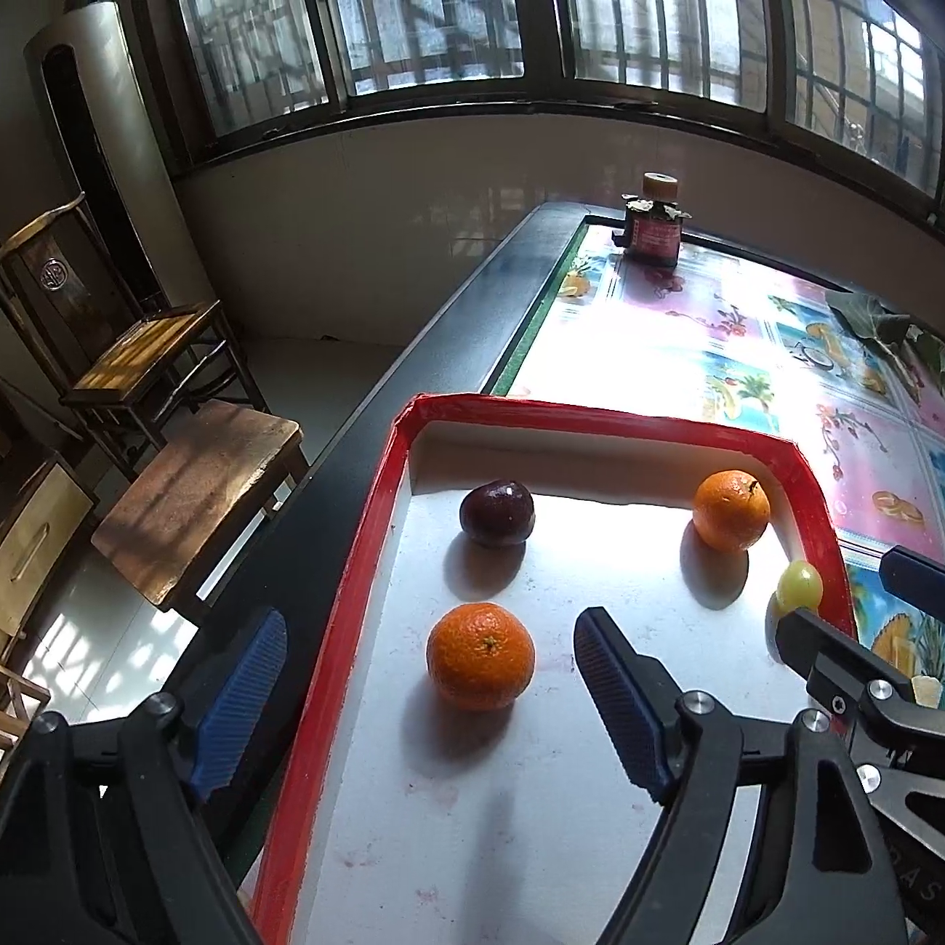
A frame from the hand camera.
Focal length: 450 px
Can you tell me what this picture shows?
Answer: Black gripper fingers with blue pads reach over a red-edged white tray of fruit on a table, with wooden seats and barred windows in the background.
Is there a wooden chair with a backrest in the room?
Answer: Yes, on the left.
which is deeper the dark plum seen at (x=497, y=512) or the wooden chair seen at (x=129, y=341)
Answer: The wooden chair.
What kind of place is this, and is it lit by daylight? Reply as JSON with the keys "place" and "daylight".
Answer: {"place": "indoor room", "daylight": true}
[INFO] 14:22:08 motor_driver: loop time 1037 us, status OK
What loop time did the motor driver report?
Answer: The motor driver reported a loop time of 1037 us.
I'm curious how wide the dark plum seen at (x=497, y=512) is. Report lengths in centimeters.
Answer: Roughly 3 centimetres.
